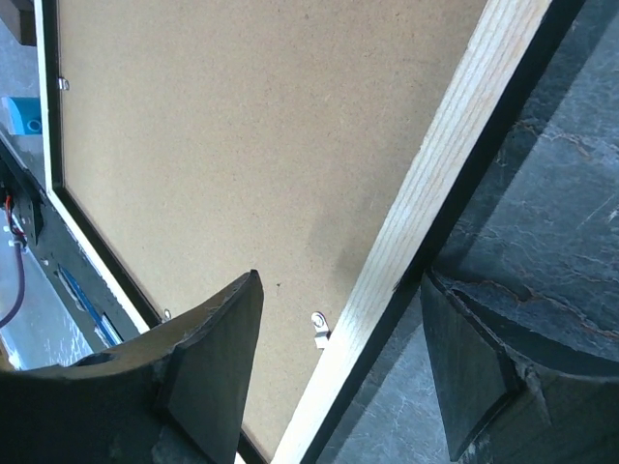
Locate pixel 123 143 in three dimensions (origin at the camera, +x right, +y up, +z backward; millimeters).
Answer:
(-122, 58, -286)

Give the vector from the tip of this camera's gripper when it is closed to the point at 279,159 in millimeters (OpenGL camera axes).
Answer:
(-24, 49, -33)

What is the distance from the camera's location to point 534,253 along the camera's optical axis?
0.120 metres

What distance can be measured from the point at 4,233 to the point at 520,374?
0.760 m

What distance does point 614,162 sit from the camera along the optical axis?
0.332 feet

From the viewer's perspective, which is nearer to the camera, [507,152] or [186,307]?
[507,152]

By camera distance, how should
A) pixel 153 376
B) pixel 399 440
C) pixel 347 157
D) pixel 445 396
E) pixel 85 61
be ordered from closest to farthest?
pixel 153 376, pixel 445 396, pixel 347 157, pixel 399 440, pixel 85 61

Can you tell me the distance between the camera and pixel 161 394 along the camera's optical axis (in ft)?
0.233

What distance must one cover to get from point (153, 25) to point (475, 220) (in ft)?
0.655

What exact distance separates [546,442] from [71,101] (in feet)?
1.229

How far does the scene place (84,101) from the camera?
31.7 centimetres

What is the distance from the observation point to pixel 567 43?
103 millimetres

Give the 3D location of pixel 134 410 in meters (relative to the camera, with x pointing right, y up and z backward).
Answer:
(-0.025, -0.026, -0.062)

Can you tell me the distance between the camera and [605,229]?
0.106m

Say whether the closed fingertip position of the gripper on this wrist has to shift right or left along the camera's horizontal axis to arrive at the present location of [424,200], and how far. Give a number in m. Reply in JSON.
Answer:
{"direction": "right", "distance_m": 0.024}

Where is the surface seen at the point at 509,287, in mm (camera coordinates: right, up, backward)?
(64, -18, -128)

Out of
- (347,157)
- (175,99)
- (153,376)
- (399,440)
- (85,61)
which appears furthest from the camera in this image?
(85,61)

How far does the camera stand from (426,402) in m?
0.163

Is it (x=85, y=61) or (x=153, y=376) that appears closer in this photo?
(x=153, y=376)

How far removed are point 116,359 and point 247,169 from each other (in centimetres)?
13.2

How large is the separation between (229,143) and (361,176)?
0.261ft

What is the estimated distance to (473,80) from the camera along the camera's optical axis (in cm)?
11.1

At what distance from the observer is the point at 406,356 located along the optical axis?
0.165 meters

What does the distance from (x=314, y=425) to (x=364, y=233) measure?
9.7 centimetres

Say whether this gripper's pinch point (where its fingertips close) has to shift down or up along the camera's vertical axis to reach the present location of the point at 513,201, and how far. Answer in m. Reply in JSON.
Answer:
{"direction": "up", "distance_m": 0.027}

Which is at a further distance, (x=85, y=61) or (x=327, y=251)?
(x=85, y=61)

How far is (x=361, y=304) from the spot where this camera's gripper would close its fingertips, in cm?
1.5
